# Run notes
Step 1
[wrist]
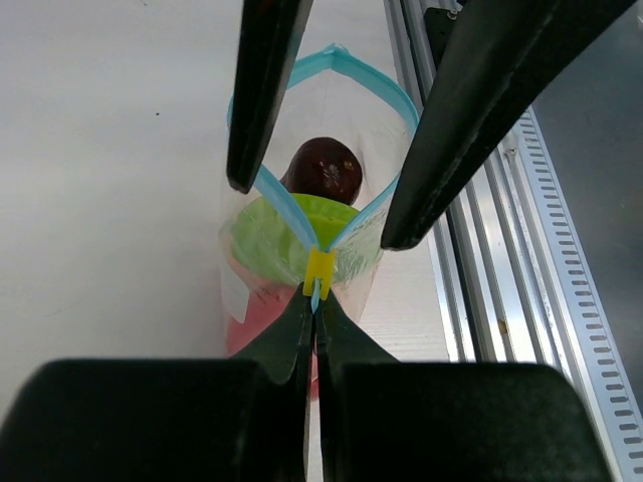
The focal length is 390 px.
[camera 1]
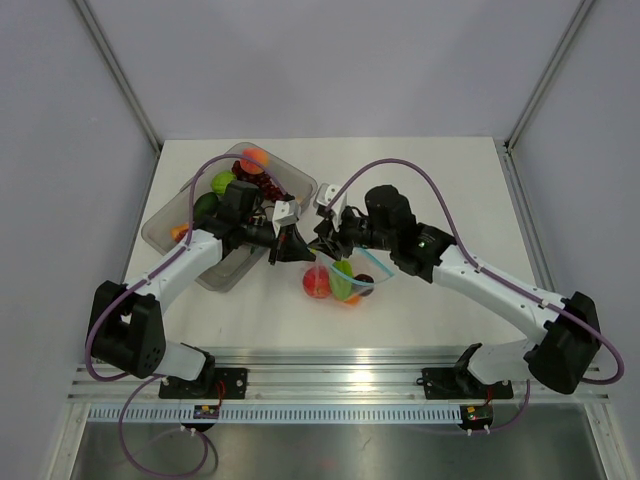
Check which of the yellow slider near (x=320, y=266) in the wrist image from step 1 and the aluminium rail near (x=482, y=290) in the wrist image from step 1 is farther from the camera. the aluminium rail
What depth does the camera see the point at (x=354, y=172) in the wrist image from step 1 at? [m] about 0.258 metres
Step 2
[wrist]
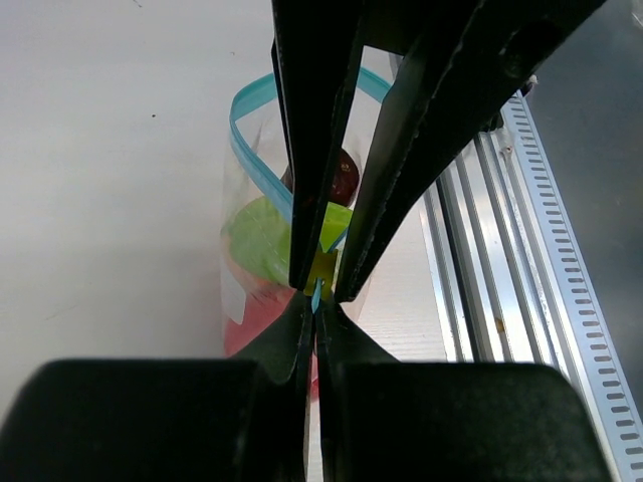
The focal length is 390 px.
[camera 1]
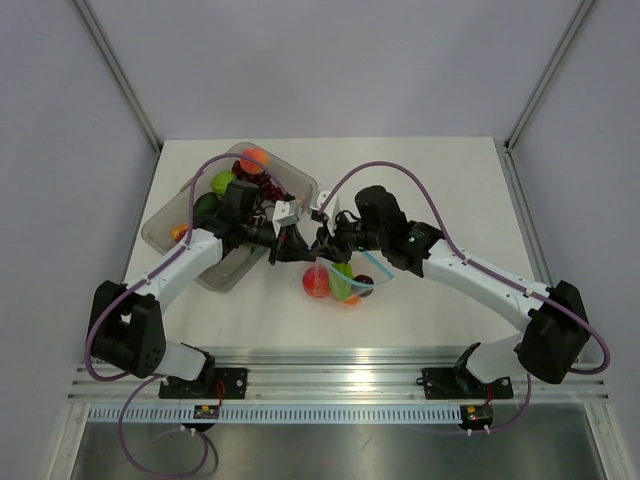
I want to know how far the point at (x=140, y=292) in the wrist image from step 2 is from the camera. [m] about 0.313 metres
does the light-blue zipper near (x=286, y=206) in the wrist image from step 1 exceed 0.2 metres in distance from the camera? no
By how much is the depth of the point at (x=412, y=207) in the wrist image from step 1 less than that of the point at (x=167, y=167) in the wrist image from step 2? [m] 0.285 metres
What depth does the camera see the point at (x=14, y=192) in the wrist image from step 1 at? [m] about 0.325 metres
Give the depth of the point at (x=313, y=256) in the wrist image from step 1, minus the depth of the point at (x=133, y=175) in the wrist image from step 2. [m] -0.230 metres
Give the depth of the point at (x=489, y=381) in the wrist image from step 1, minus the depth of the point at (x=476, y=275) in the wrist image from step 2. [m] -0.343 metres
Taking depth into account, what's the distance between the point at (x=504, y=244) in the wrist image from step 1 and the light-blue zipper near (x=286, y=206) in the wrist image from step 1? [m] about 0.322 metres
